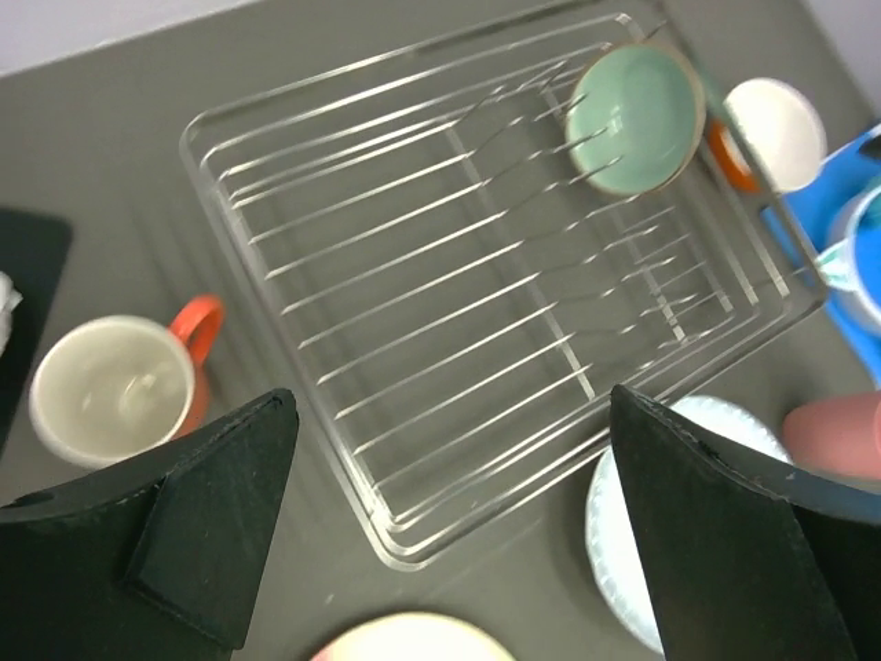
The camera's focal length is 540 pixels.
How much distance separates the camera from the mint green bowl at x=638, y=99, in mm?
441 mm
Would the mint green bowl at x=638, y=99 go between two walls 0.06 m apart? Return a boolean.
false
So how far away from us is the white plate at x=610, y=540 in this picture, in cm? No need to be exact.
42 cm
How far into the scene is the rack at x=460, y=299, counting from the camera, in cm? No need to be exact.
47 cm
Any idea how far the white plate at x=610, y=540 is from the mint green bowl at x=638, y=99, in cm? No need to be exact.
36 cm
